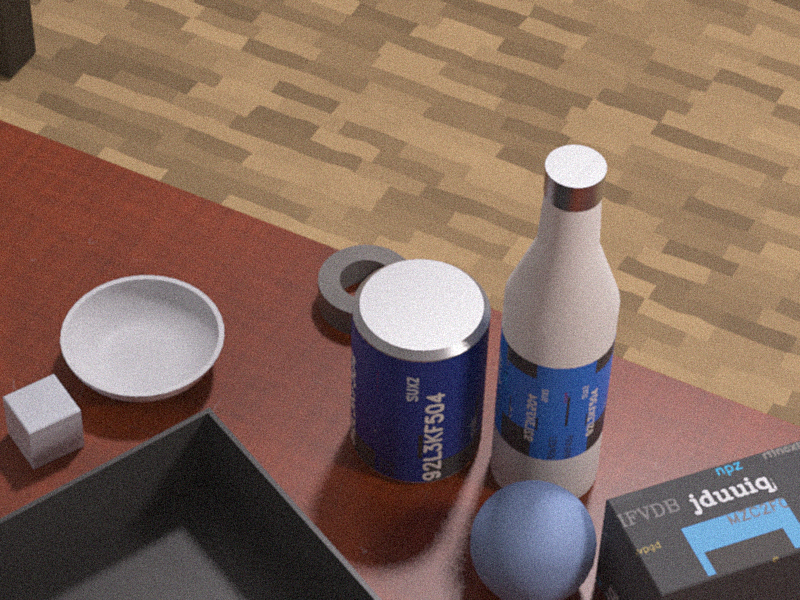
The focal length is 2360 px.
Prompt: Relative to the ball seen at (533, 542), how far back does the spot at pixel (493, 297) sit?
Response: about 1.13 metres

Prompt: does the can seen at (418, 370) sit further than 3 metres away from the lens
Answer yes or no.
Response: no

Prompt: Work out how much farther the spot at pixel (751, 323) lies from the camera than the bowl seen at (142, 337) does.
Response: about 0.95 metres

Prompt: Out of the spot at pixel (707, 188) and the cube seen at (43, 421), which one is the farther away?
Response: the spot at pixel (707, 188)

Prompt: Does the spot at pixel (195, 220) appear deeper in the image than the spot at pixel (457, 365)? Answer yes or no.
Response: yes

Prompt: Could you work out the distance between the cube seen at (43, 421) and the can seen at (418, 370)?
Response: about 0.22 metres

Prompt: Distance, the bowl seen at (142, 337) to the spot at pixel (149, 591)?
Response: about 0.18 metres

